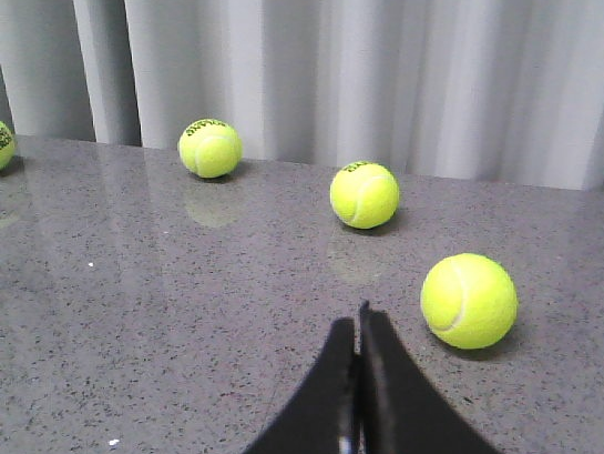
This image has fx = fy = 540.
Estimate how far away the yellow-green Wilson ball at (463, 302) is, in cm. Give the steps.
Actual span ≈ 6.5 cm
Opposite edges: (423, 313), (515, 290)
Apparent span = √((515 - 423)² + (313 - 290)²) = 95 px
Depth = focal length · actual span / apparent span = 540 · 6.5 / 95 = 36.9 cm
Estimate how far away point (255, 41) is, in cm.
62.6
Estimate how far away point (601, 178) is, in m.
0.675
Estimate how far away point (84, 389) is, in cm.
34.4
